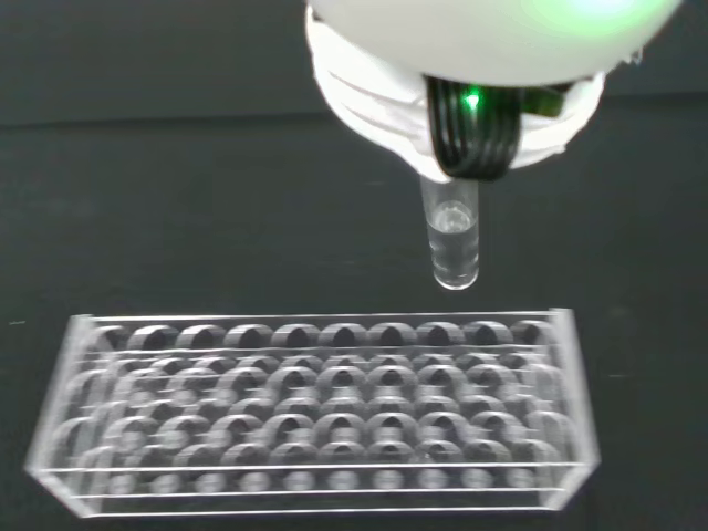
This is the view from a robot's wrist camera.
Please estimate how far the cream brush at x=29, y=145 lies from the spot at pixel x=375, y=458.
No cream brush in view
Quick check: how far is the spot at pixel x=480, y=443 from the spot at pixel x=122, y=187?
35.2 cm
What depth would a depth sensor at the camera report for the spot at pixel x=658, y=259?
52.2 cm
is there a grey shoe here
No
